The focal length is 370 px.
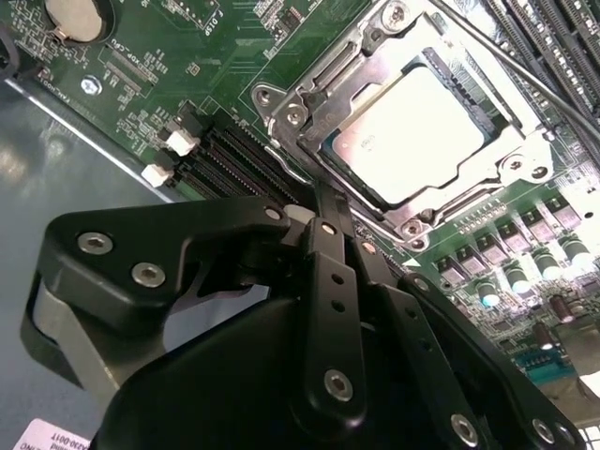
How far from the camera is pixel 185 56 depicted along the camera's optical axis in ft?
0.45

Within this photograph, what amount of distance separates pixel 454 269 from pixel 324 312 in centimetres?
11.4

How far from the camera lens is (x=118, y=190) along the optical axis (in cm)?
15.4

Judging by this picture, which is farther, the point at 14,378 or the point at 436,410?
the point at 14,378

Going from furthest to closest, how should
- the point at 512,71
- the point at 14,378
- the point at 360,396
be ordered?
1. the point at 512,71
2. the point at 14,378
3. the point at 360,396

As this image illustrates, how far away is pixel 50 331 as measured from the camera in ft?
0.24

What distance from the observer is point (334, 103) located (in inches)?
5.22

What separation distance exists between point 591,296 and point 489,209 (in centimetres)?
7.7

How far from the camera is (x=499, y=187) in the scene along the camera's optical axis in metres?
0.15

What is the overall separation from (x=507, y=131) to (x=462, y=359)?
0.272 feet

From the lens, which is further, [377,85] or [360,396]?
[377,85]

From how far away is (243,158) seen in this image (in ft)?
0.52

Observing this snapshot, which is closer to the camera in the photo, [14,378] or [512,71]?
[14,378]

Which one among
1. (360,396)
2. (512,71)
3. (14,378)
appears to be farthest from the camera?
(512,71)

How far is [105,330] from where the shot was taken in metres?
0.07

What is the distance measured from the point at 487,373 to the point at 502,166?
83 mm

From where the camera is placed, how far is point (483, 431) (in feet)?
0.22

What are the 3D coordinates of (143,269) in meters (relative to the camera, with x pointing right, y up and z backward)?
(-0.030, -0.009, -0.072)

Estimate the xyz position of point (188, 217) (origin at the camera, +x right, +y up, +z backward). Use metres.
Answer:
(-0.027, 0.002, -0.093)

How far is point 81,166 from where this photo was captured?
0.15 metres

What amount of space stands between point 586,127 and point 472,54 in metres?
0.05

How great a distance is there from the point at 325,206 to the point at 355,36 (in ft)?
0.19

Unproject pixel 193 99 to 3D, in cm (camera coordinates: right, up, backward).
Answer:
(-4.2, 4.9, -14.7)
